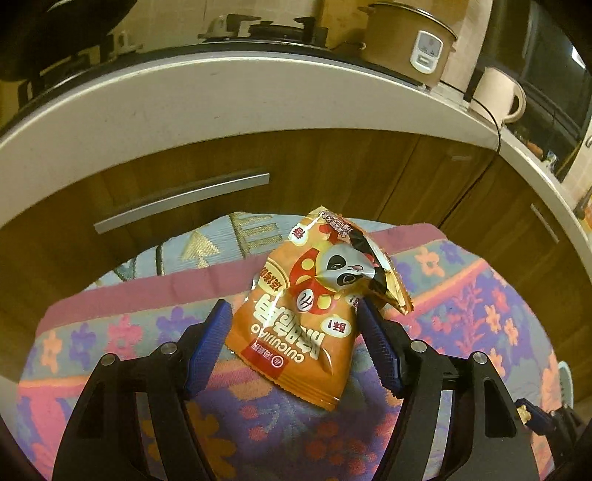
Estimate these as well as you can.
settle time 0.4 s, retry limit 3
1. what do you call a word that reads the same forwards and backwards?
A palindrome
2. How far into the scene is the spot at pixel [345, 160], counting from the camera? Use metres. Tell me briefly.
The depth is 0.222 m.
3. Is the orange snack bag located at [307, 307] nearer to the point the photo was taken from than the spot at pixel [251, 244]?
yes
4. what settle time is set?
0.4 s
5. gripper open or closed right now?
Open, fingers apart
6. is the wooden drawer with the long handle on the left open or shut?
The drawer is shut.
7. Estimate the camera's range to the spot at pixel [397, 382]. Use metres. Tell me briefly.
I'd estimate 0.063 m.
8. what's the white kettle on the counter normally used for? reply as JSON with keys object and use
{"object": "kettle", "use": "boiling water"}
